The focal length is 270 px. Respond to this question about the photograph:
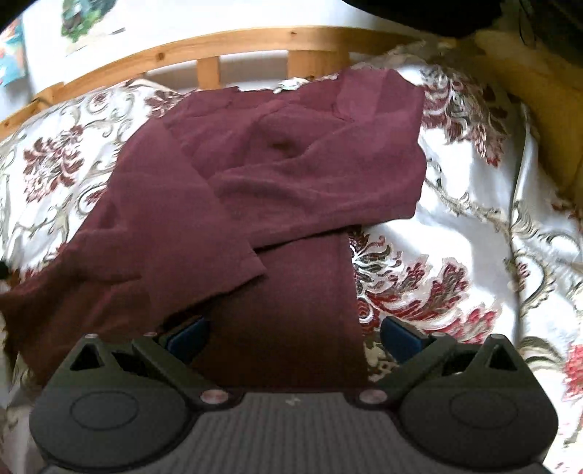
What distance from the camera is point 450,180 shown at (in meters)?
0.222

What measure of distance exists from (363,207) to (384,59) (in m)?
0.308

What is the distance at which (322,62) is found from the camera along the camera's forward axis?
423 millimetres

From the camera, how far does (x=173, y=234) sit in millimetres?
220

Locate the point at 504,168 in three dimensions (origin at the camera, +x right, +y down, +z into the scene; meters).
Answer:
(0.230, -0.094, 0.220)

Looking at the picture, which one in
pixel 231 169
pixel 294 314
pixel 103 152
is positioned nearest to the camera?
pixel 294 314

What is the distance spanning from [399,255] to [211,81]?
0.514 m

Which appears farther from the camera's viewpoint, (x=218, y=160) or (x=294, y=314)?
(x=218, y=160)

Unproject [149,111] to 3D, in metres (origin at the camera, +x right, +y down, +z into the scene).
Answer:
(-0.297, -0.291, 0.436)

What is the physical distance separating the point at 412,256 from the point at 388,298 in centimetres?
3.7

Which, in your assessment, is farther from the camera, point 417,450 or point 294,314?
point 294,314

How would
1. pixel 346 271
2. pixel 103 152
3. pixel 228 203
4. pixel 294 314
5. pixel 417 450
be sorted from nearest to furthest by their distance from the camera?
pixel 417 450 < pixel 294 314 < pixel 346 271 < pixel 228 203 < pixel 103 152

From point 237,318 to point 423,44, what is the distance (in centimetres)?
45.8

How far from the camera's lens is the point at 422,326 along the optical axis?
14.7cm

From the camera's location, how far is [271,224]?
219 mm

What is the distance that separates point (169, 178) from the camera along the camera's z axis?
275 mm

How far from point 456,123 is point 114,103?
2.035 ft

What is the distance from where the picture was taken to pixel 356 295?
0.181m

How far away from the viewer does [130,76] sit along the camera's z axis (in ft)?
1.426

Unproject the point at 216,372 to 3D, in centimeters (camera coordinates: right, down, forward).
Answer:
(-4.7, 7.1, 14.7)

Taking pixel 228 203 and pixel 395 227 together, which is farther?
pixel 228 203

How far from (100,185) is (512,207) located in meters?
0.522

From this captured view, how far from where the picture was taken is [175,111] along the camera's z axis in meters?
0.400
